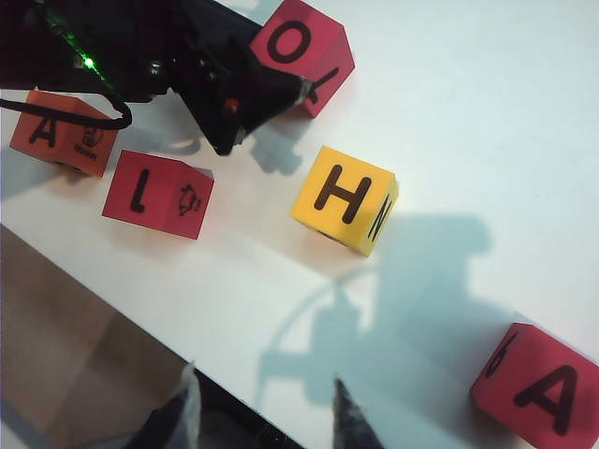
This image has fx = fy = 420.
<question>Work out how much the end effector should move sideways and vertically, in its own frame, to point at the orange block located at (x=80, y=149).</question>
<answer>left 0.177 m / down 0.047 m</answer>
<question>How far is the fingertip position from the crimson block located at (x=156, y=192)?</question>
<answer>0.229 m</answer>
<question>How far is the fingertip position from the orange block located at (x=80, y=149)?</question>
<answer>0.317 m</answer>
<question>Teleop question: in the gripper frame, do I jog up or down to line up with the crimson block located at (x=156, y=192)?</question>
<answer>down</answer>
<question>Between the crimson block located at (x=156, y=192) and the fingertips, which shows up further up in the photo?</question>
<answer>the crimson block located at (x=156, y=192)</answer>
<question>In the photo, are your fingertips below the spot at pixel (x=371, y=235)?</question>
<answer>yes</answer>
